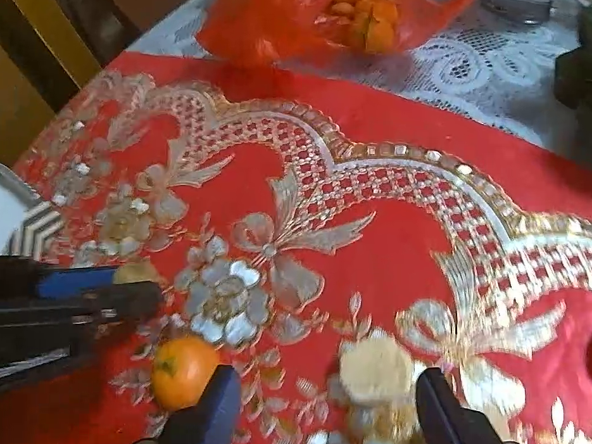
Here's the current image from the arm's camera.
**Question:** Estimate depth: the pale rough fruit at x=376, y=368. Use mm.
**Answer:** The camera sees the pale rough fruit at x=376, y=368 at a depth of 152 mm.

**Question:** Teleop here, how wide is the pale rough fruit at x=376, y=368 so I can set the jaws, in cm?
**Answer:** The span of the pale rough fruit at x=376, y=368 from edge to edge is 3.0 cm.

